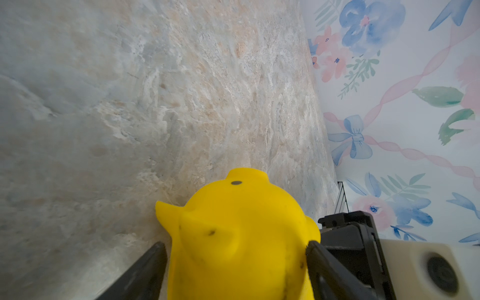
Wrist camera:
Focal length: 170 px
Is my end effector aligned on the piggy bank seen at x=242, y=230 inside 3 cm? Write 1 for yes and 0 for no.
1
